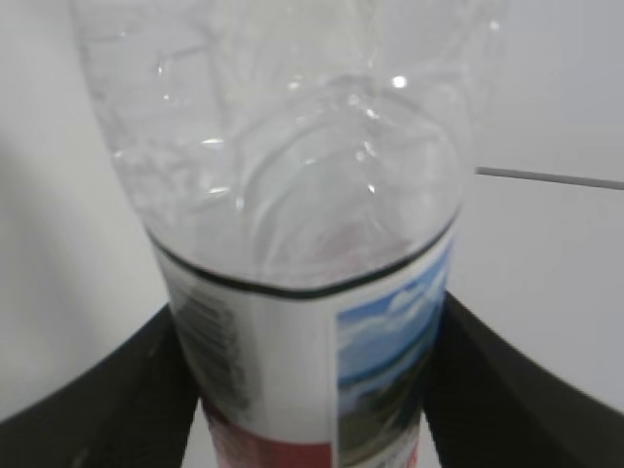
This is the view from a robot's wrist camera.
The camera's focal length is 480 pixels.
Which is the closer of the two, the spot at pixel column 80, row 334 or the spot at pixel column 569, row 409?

the spot at pixel column 569, row 409

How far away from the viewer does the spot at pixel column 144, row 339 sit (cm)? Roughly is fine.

9 centimeters

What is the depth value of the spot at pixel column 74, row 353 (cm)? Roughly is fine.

31 centimeters

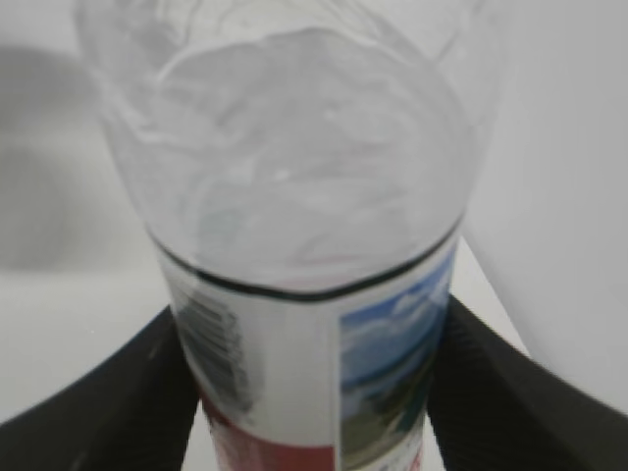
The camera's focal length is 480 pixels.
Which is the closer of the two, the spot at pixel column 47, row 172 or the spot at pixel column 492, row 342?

the spot at pixel column 492, row 342

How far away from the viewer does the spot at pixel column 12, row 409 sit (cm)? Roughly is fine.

17 centimeters

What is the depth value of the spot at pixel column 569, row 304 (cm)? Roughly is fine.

31 centimeters

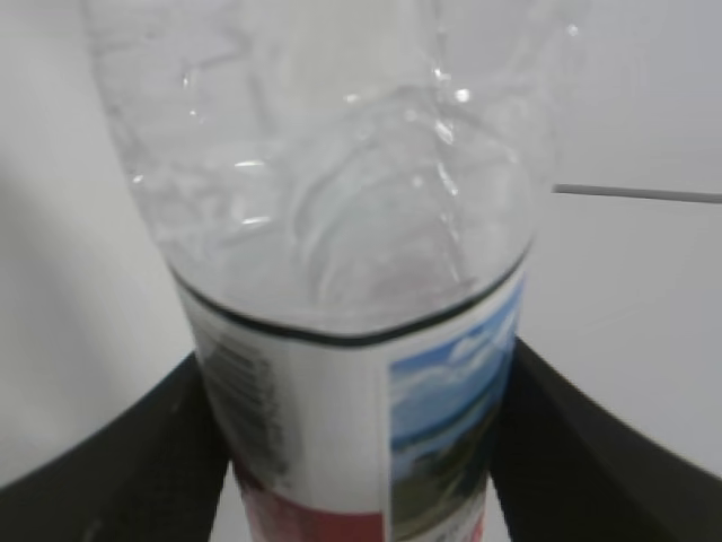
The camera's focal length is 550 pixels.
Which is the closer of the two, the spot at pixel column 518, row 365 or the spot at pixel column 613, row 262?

the spot at pixel column 518, row 365

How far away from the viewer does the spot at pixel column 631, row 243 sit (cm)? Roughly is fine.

35 centimeters

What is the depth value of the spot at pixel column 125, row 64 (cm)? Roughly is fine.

29 centimeters

